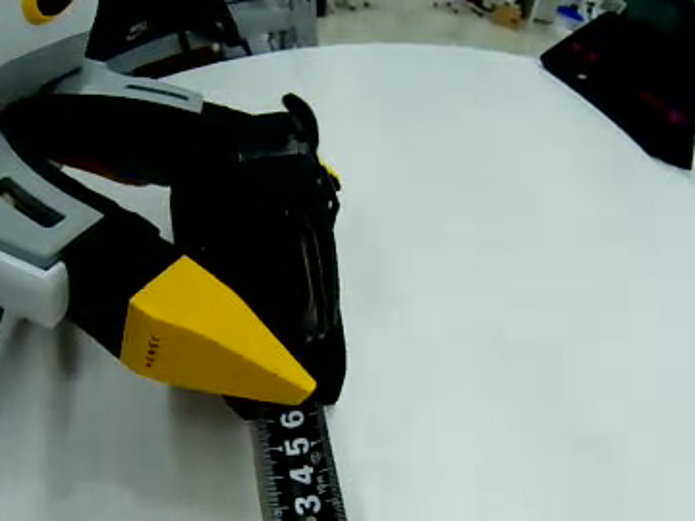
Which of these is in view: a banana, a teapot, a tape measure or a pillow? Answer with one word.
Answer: Tape
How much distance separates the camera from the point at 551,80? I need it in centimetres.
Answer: Roughly 41.0 centimeters
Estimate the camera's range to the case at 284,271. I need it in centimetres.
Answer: Roughly 11.6 centimeters
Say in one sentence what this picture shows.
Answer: A robot gripper with a yellow fingertip is at a black tape measure whose numbered blade is pulled out over a white table.
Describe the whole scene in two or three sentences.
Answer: A grey and black gripper with a yellow tip reaches in from the left over a white table with a curved edge, where a black tape measure has its blade partly out. A dark, flat-sided object sits at the upper right. Beyond the table, a pale floor and some blurry clutter are visible.
